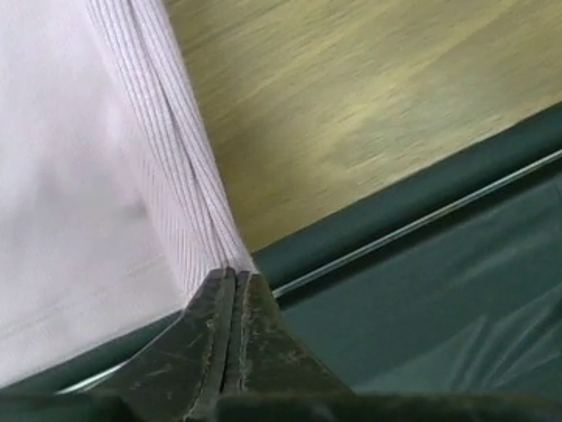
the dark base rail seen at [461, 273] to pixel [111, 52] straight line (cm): 13.2
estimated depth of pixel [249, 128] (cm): 18.8
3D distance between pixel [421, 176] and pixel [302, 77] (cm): 5.1
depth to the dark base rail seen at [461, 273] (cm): 20.8
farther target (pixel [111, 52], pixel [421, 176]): pixel [421, 176]
